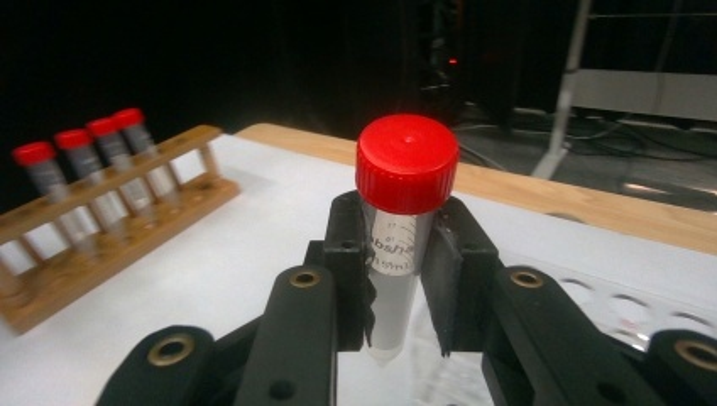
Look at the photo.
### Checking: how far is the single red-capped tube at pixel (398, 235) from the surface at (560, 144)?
Close to 67.5 inches.

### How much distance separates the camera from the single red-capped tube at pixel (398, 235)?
Around 3.3 inches.

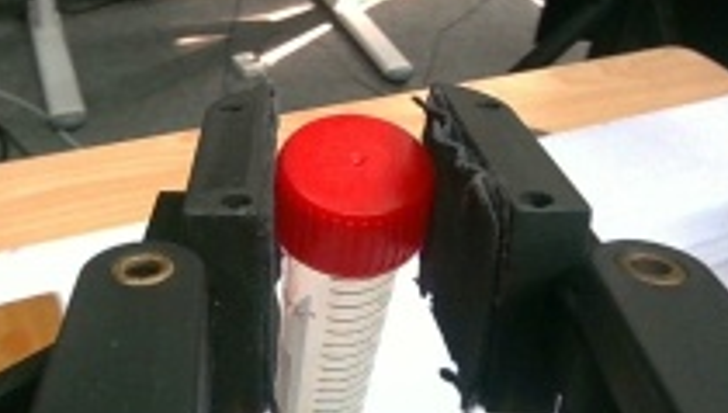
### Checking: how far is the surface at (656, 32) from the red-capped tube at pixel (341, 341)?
Close to 63.8 inches.

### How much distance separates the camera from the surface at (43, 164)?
Around 17.8 inches.

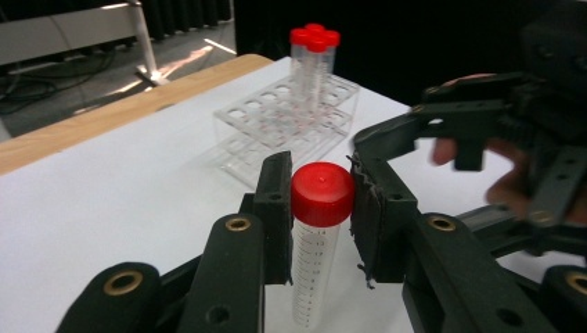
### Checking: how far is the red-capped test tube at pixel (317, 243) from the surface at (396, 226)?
Close to 1.4 inches.

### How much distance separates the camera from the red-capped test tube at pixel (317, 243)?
Around 3.9 inches.

